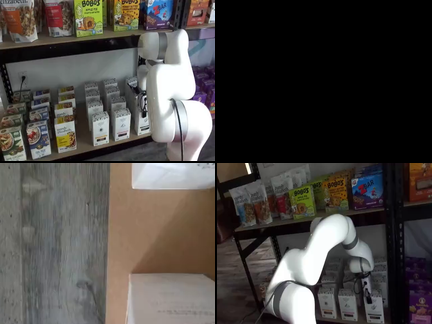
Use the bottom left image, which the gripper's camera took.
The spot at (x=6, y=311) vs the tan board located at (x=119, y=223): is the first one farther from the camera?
Yes
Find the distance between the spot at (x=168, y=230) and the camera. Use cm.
29.1 cm
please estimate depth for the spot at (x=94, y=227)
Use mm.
364 mm
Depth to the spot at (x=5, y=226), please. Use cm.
36.4 cm
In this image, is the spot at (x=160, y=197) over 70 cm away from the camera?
No
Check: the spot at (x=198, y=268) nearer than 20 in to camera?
Yes
